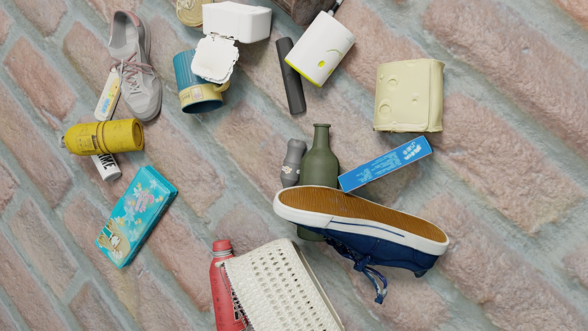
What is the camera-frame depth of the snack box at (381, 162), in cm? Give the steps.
Edge pixels: (340, 186), (429, 143)
Real size across the view ≈ 16.6 cm
Size in pixels = √((429 − 340)² + (186 − 143)²) = 99 px
Focal length ≈ 420 px
Distance from the camera = focal length × real size ÷ size in pixels = 420 × 16.6 ÷ 99 = 70.4 cm
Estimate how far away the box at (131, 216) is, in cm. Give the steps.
Edge pixels: (161, 174), (106, 256)
Real size across the view ≈ 21.6 cm
Size in pixels = √((161 − 106)² + (256 − 174)²) = 99 px
Distance from the camera = focal length × real size ÷ size in pixels = 420 × 21.6 ÷ 99 = 91.6 cm
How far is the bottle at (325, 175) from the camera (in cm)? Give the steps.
Edge pixels: (325, 123), (311, 241)
Real size across the view ≈ 21.3 cm
Size in pixels = √((325 − 311)² + (241 − 123)²) = 119 px
Distance from the camera = focal length × real size ÷ size in pixels = 420 × 21.3 ÷ 119 = 75.2 cm
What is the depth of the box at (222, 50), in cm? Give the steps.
Edge pixels: (223, 2), (223, 83)
Real size across the view ≈ 14.9 cm
Size in pixels = 83 − 2 = 81 px
Distance from the camera = focal length × real size ÷ size in pixels = 420 × 14.9 ÷ 81 = 77.3 cm
